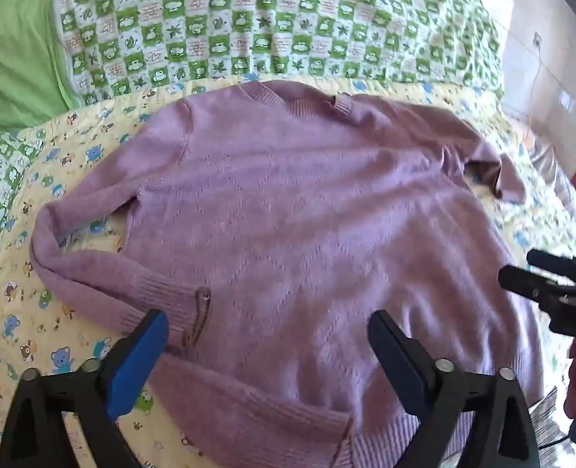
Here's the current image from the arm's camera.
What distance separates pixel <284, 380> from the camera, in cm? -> 17.0 cm
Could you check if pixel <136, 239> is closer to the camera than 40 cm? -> yes
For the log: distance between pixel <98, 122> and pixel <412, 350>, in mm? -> 583 mm
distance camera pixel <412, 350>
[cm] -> 7.6 cm
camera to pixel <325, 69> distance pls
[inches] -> 17.6 in
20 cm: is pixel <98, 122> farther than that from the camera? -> yes
